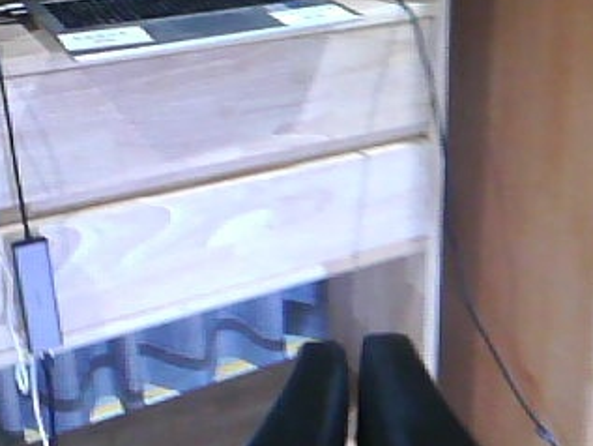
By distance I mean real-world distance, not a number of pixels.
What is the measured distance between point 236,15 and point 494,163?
1.526ft

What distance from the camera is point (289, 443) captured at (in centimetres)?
9.1

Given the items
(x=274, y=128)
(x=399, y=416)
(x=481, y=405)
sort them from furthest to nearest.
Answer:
(x=481, y=405) → (x=274, y=128) → (x=399, y=416)

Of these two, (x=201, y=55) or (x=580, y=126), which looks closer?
(x=201, y=55)

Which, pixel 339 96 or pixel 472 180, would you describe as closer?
pixel 339 96

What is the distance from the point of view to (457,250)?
1.397 m

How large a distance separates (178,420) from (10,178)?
63.7 centimetres

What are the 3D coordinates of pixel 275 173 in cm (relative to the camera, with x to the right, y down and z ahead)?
(-2.3, -5.6, 106.0)

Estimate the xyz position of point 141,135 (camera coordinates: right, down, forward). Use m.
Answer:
(-0.161, -0.091, 0.974)

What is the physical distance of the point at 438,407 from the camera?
0.324 feet

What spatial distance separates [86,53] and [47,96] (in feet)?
0.268

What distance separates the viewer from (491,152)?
1.259 metres

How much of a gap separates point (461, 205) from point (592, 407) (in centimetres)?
33.4

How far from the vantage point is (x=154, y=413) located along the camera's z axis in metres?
1.470

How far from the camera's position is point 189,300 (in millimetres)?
1072

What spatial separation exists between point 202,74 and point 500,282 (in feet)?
1.883

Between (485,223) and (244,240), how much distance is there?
1.345ft

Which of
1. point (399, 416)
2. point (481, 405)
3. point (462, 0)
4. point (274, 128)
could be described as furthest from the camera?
point (481, 405)

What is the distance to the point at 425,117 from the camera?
1.121 m

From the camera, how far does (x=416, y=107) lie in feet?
3.641

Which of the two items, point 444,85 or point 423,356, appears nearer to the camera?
point 444,85

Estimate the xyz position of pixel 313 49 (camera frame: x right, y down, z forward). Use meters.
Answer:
(0.019, -0.192, 1.020)

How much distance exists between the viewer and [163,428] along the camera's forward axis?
144.2 centimetres
